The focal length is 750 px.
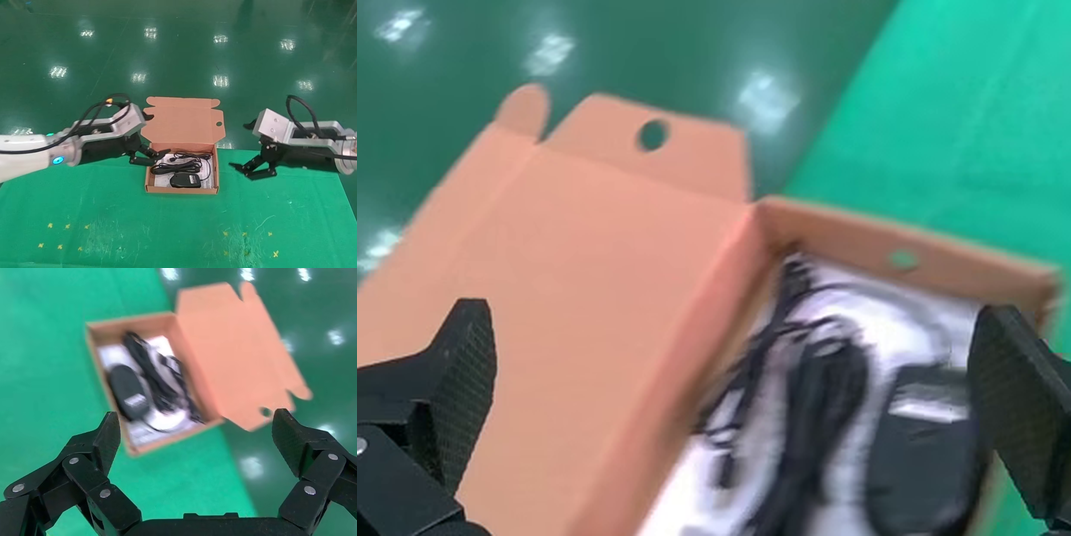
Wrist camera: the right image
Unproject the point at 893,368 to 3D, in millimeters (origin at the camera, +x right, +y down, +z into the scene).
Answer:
(97, 55, 411)

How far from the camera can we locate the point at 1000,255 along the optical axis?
0.39 meters

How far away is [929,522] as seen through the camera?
33.4 centimetres

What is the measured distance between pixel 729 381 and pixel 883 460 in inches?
4.24

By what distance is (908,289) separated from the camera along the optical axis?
0.43m

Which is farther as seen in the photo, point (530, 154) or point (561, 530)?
point (530, 154)

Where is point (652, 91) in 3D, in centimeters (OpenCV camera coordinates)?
(-4.8, -13.7, 58.2)

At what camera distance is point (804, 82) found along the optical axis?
0.55 meters

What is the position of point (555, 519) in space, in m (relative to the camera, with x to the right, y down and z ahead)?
(-0.080, 0.127, 0.375)

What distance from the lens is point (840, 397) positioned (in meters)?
0.40

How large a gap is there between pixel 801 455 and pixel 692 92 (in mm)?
300

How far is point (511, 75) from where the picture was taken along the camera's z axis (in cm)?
63.3

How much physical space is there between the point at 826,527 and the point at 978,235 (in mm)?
191

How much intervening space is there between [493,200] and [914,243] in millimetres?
283

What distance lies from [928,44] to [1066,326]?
0.23 metres

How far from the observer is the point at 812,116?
0.53m

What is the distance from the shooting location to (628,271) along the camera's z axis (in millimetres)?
448

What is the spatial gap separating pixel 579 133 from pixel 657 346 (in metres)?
0.19

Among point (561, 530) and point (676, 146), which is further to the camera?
point (676, 146)

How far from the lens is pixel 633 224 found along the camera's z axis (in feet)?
1.53

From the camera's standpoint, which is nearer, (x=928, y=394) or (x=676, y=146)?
(x=928, y=394)
